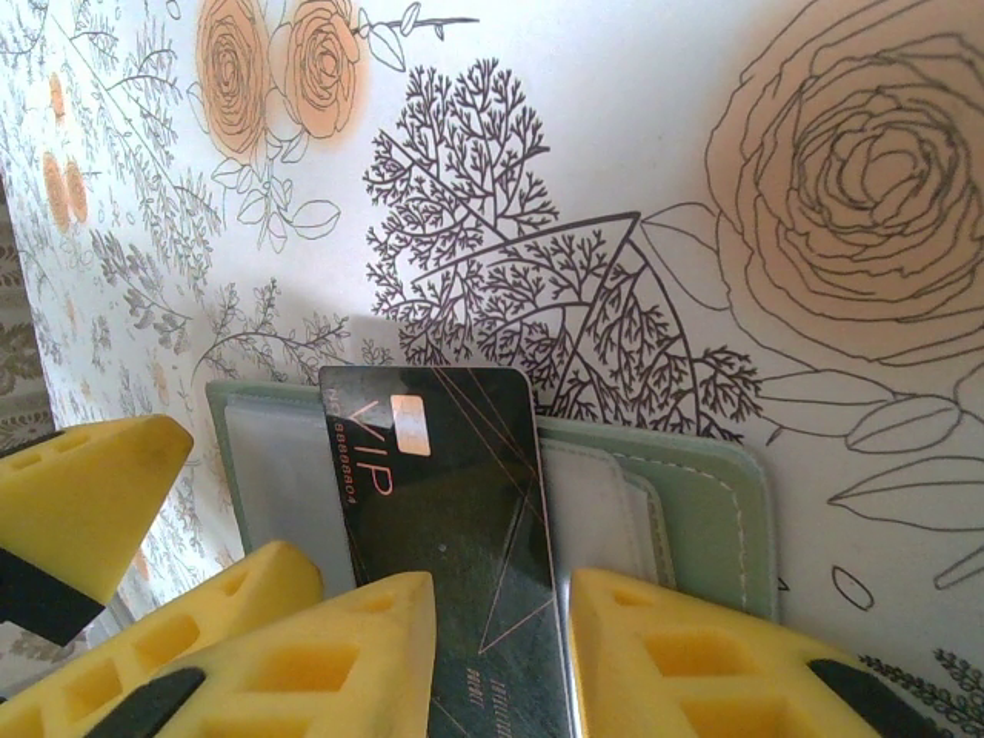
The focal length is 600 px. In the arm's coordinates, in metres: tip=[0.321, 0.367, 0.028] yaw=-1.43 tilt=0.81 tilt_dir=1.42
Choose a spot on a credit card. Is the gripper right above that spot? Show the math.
Credit card: pixel (435, 452)
Spot straight below the gripper: (533, 579)
Gap right in the picture: about -0.020 m
Gap up in the picture: about 0.019 m
Picture right, in the arm's axes = (cos(yaw), sin(yaw)) = (cos(-1.43), sin(-1.43)) = (0.140, -0.990)
Picture up, in the arm's axes = (-sin(yaw), cos(yaw)) = (0.990, 0.140)
Move = gap right * picture right + gap up * picture up = -0.020 * (0.140, -0.990) + 0.019 * (0.990, 0.140) = (0.016, 0.022) m
Target = tip + move = (0.321, 0.367) + (0.016, 0.022) = (0.337, 0.389) m
Length of the move = sqrt(0.016^2 + 0.022^2) = 0.027 m
Lined up (within 0.02 m)? 0.027 >= 0.02, so no
